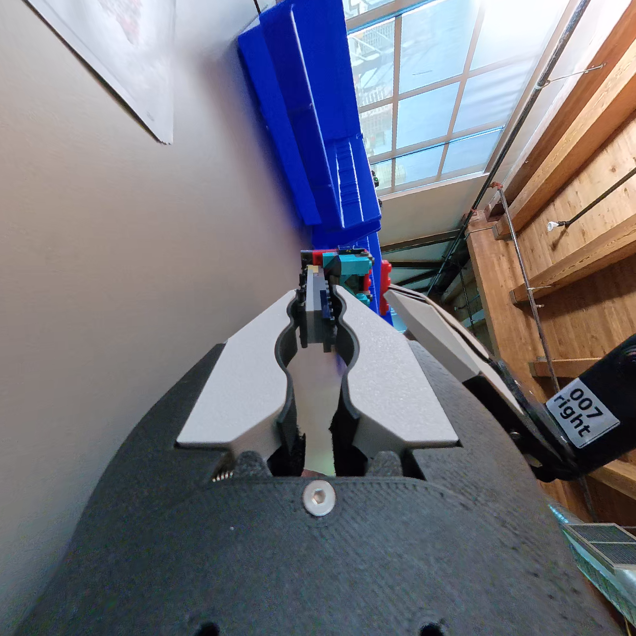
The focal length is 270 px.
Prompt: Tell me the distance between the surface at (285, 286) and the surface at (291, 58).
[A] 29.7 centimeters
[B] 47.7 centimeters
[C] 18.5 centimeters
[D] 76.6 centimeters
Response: [C]

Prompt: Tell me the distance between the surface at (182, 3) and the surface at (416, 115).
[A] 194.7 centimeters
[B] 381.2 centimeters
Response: [B]

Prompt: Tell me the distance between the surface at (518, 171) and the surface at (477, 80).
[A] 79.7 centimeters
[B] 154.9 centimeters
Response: [B]

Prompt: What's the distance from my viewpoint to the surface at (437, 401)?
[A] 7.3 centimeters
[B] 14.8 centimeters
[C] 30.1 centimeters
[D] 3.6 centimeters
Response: [A]

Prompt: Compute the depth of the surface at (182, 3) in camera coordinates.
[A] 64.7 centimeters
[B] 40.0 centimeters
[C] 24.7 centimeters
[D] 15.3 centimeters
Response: [D]

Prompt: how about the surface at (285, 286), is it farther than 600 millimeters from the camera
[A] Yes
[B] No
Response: [B]

